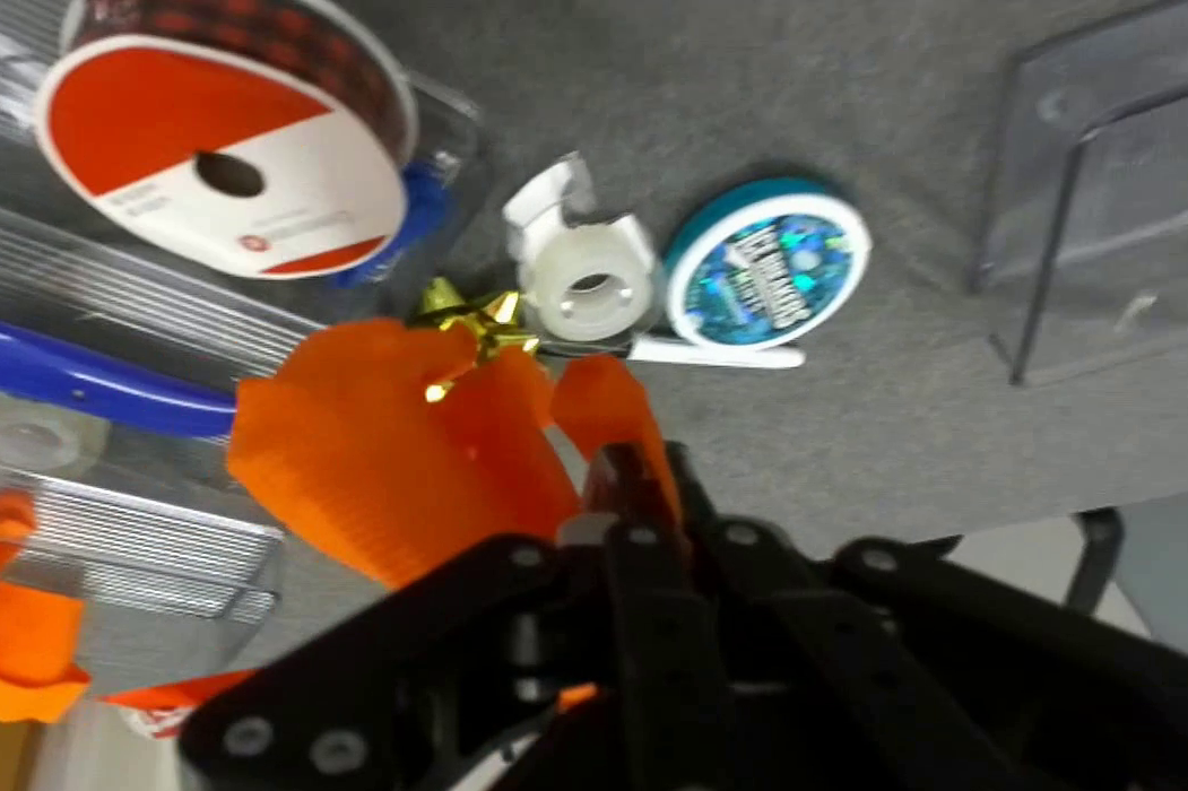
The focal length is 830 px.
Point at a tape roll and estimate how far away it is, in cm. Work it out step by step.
Pixel: (225, 114)
Endpoints: (38, 138), (415, 138)
Size in the image = 415 - 38 = 377 px
Physical size: about 10.1 cm
Distance from the camera = focal length * physical size / size in the image = 830 * 10.1 / 377 = 22.2 cm
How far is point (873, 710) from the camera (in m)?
0.083
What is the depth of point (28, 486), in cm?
28.0
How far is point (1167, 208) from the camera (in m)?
0.348
